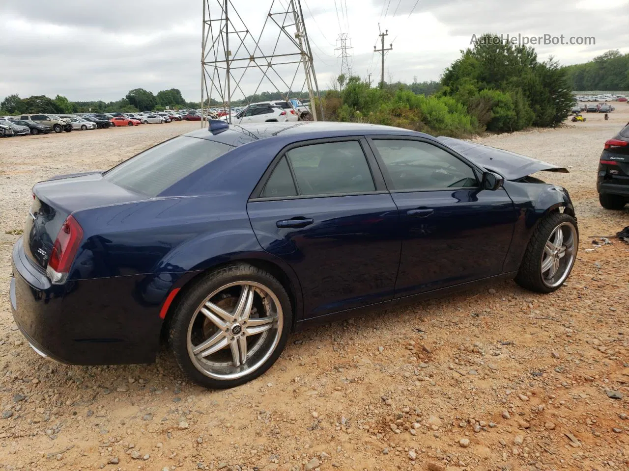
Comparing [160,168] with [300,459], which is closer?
[300,459]

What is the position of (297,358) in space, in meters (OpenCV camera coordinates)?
(-0.12, 0.85, 3.37)

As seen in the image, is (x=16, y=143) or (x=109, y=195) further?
(x=16, y=143)

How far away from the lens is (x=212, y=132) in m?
3.62

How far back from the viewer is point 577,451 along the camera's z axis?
8.05 ft

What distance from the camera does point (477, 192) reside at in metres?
3.78

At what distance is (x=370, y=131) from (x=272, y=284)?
1.37 m

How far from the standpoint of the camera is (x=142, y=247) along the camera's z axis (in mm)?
2566

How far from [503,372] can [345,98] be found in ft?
69.6

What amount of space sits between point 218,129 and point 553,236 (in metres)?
3.03

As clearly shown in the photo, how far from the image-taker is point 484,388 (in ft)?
9.82

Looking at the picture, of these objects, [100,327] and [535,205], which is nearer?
[100,327]

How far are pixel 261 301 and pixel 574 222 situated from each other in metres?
3.07

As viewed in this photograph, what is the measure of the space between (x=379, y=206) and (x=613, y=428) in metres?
1.81

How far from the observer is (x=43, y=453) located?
2.45 metres

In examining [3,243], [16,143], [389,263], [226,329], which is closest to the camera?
[226,329]

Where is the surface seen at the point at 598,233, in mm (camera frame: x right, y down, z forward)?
(3584, -22, 6219)

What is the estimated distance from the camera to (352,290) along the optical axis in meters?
3.31

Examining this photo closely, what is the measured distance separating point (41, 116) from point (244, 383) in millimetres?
41735

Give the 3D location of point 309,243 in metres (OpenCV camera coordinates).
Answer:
(-0.03, 0.05, 3.02)

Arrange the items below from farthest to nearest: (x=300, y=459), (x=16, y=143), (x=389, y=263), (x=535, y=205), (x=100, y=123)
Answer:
(x=100, y=123) > (x=16, y=143) > (x=535, y=205) > (x=389, y=263) > (x=300, y=459)

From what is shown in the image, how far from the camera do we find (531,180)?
436 centimetres

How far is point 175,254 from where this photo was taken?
2621mm
